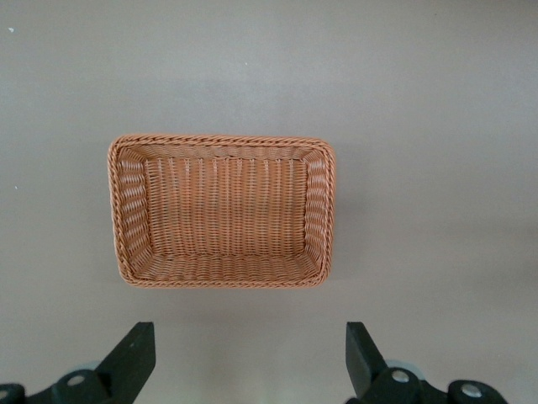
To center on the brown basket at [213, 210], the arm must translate left.
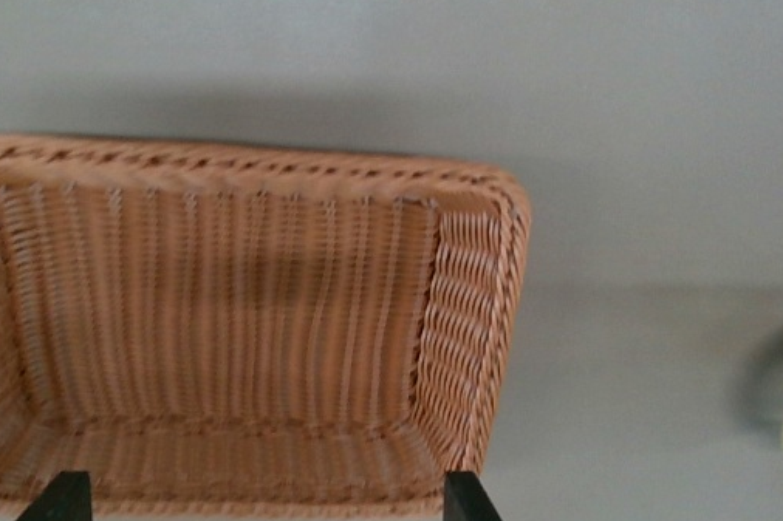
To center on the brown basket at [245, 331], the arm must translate left.
